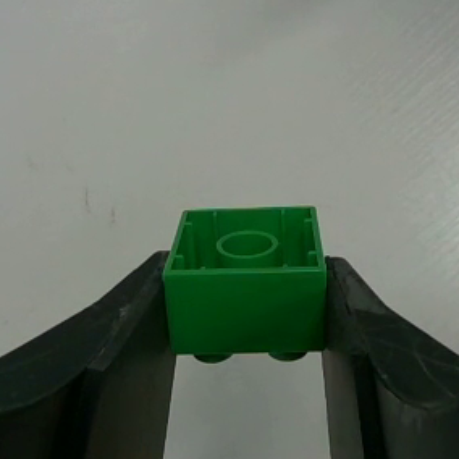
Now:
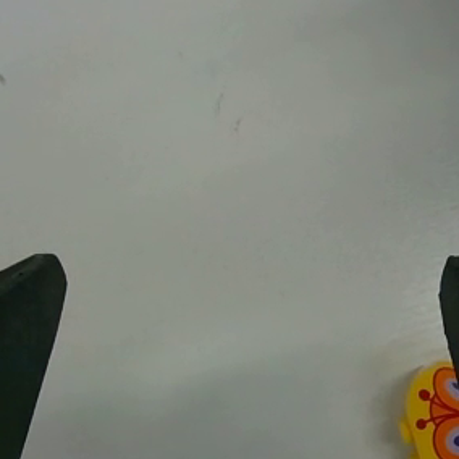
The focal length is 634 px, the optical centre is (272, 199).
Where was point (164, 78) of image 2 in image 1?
[24, 194]
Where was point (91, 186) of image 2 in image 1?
out of view
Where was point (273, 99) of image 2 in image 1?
[138, 175]
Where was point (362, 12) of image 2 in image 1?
[194, 48]
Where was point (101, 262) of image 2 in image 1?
hidden
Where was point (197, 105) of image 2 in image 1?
[66, 210]
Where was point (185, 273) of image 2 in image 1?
hidden
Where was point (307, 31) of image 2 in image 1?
[146, 90]
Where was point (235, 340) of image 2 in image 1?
[189, 440]
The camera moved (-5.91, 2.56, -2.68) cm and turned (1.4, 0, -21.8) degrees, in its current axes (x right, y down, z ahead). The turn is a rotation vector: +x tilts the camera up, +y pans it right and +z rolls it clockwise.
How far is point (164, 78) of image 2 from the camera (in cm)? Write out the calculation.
In image 1: (24, 194)
Lens distortion: small
With the camera's turn undone = (24, 194) rotated by (-1.4, 0, 21.8) degrees = (41, 118)
Parallax in x = 41 - 164 = -123 px
Pixels from centre = 41 - 272 = -231 px
Depth = (focal length · move right - pixels from centre · move ahead) / parallax = (634 · (-5.91) - (-231) · (-2.68)) / (-123) = (-3746.94 - 619.08) / (-123) = -4366.02 / (-123) = 35.5 cm
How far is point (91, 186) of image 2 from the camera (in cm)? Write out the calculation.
In image 1: out of view, so can't triangulate
Estimated depth ≈ 34.3 cm
